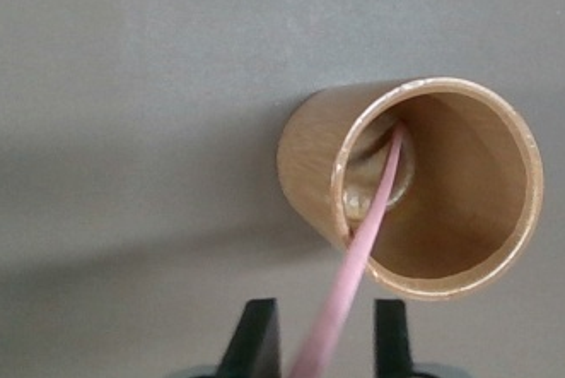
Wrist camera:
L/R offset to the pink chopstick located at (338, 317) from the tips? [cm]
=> 0.3 centimeters to the right
